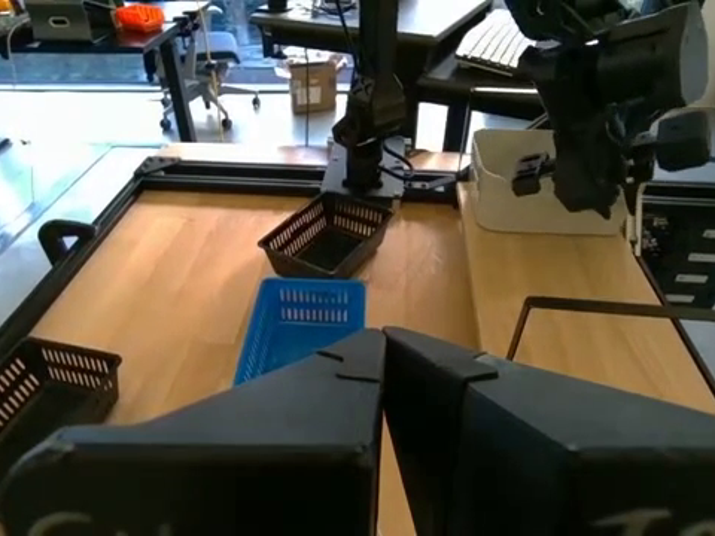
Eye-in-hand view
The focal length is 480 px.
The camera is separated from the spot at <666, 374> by 46.8 cm.
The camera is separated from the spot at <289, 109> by 357.4 cm.
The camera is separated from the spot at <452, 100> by 113.0 cm.
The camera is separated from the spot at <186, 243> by 70.7 cm.
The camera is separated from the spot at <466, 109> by 113.4 cm.
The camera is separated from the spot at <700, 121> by 47.8 cm.
